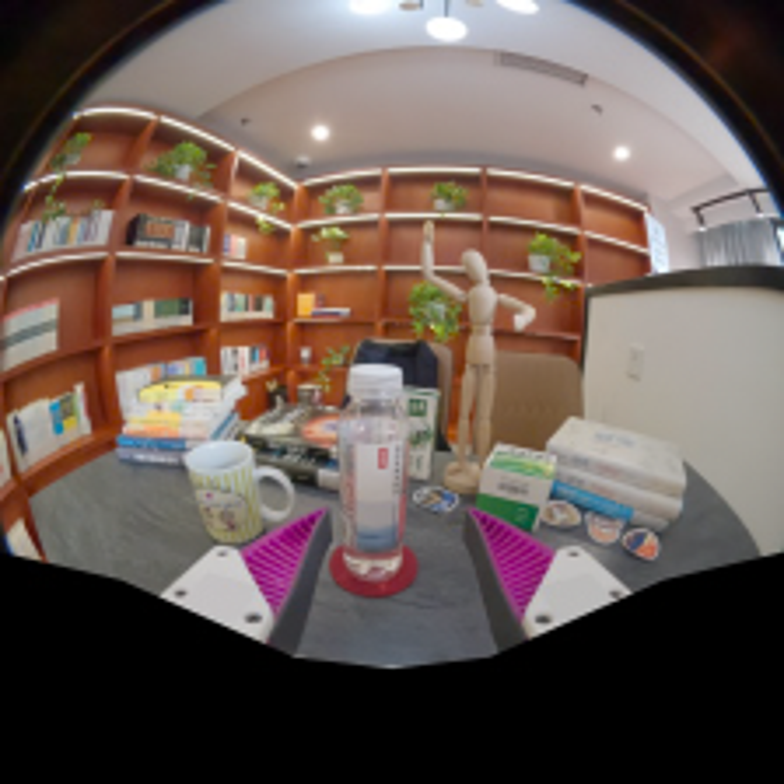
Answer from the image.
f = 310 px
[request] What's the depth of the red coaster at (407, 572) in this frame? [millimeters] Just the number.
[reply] 255
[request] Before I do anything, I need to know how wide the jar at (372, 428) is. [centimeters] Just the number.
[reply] 4.7
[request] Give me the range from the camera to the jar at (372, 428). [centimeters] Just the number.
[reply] 21.3
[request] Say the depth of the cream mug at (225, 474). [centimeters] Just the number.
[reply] 25.1
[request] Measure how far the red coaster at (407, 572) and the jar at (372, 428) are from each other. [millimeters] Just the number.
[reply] 155
